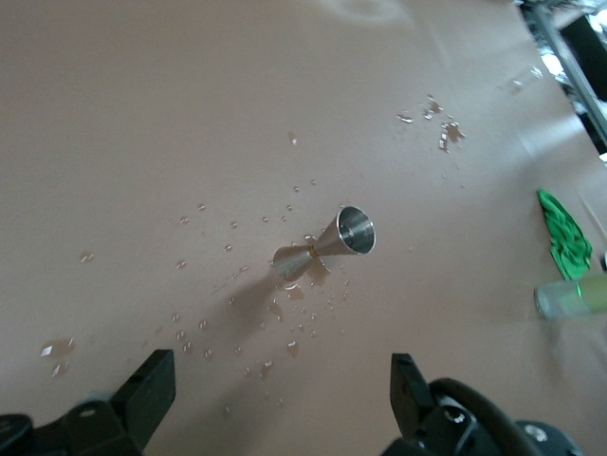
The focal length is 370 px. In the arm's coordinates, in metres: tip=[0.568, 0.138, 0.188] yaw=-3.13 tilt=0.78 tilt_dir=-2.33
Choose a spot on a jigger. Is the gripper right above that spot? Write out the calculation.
Jigger: pixel (348, 235)
Spot straight below the gripper: (167, 389)
Gap right in the image ≈ 0.120 m
Gap up in the image ≈ 0.130 m
Image right, in the arm's axes = (cos(yaw), sin(yaw)) = (cos(-3.13), sin(-3.13)) = (-1.000, -0.012)
Image up, in the arm's axes = (-sin(yaw), cos(yaw)) = (0.012, -1.000)
Move = gap right * image right + gap up * image up = 0.120 * (-1.000, -0.012) + 0.130 * (0.012, -1.000) = (-0.118, -0.131) m
Goal = tip + move = (0.568, 0.138) + (-0.118, -0.131) = (0.450, 0.007) m
Distance to move = sqrt((-0.118)^2 + (-0.131)^2) = 0.176 m
Lined up (within 0.02 m)? 0.176 >= 0.02, so no
